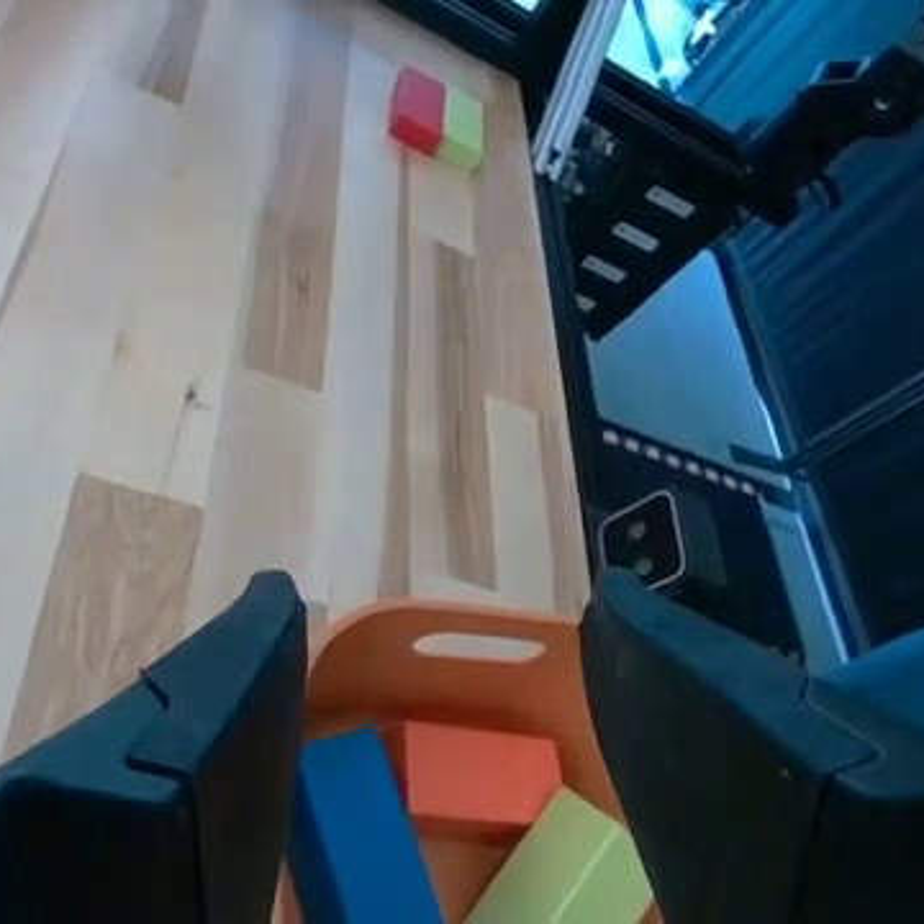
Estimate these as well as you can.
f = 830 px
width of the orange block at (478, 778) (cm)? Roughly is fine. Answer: 3 cm
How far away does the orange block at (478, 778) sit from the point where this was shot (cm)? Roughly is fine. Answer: 27 cm
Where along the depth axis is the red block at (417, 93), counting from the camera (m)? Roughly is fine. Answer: 0.51 m
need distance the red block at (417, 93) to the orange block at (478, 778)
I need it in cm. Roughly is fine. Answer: 41 cm
